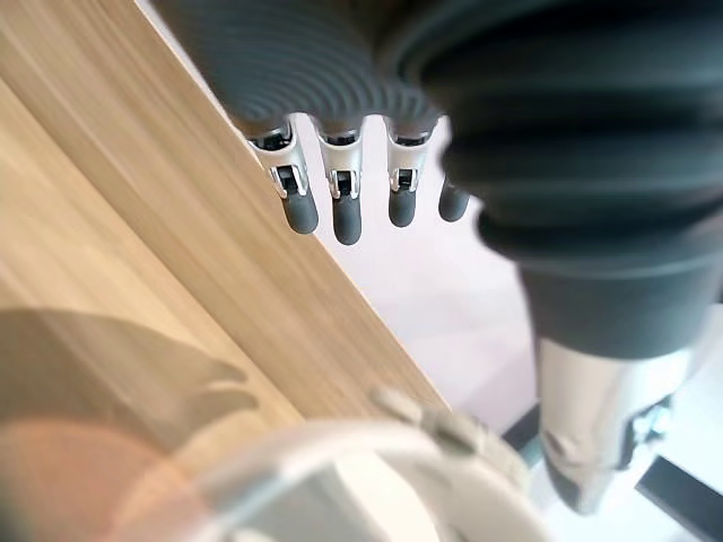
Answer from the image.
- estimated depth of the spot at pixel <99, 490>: 0.08 meters
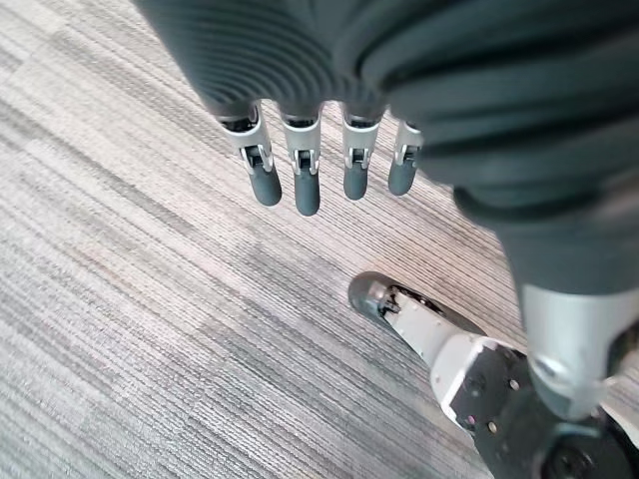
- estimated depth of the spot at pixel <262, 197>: 0.17 meters
